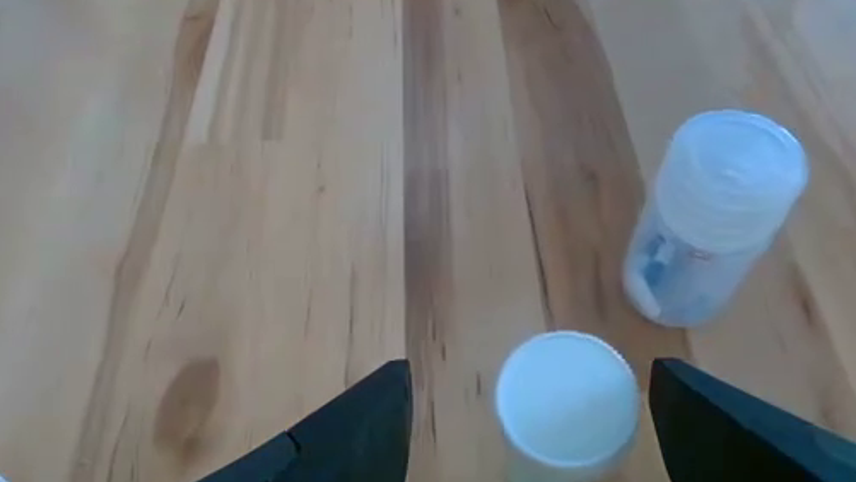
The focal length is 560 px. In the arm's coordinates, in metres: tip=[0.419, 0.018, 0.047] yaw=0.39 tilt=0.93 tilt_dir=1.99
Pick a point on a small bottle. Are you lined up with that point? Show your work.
Small bottle: at (728, 183)
Where the gripper would land if lowered straight down: (543, 382)
Gap right in the image ≈ 0.045 m
Gap up in the image ≈ 0.047 m
Image right, in the arm's axes = (cos(yaw), sin(yaw)) = (cos(0.39), sin(0.39)) = (0.925, 0.380)
Image up, in the arm's axes = (-sin(yaw), cos(yaw)) = (-0.380, 0.925)
Move = gap right × image right + gap up × image up = 0.045 × (0.925, 0.380) + 0.047 × (-0.380, 0.925) = (0.024, 0.061) m
Target = tip + move = (0.419, 0.018) + (0.024, 0.061) = (0.443, 0.079) m
Distance to move = √(0.024² + 0.061²) = 0.066 m
Lined up (within 0.02 m)? 0.066 ≥ 0.02, so no
